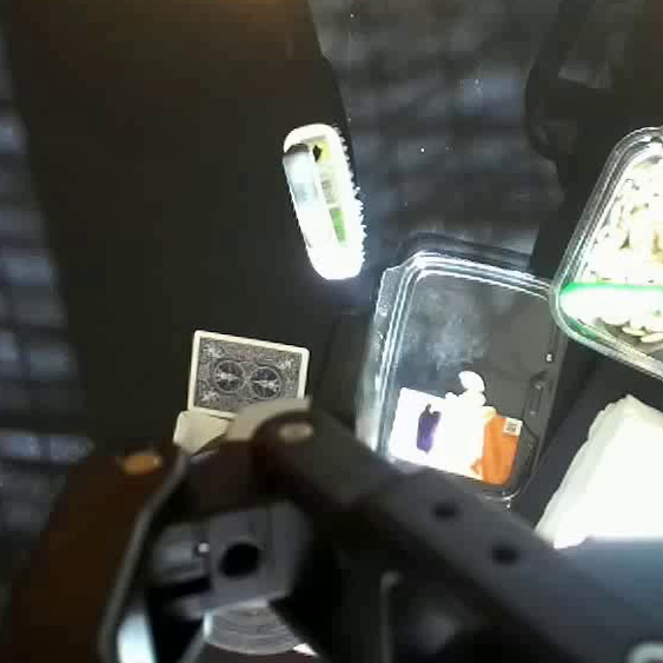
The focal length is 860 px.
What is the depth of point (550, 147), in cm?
59.1
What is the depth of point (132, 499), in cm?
10.0
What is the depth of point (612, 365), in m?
0.585
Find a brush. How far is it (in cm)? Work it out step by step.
Location: (324, 203)
Opposite edges: (307, 125), (346, 279)
Span in the image = √((346 − 307)² + (279 − 125)²) = 159 px
Actual span ≈ 10.3 cm
Depth = focal length × actual span ÷ span in the image = 860 × 10.3 ÷ 159 = 55.7 cm
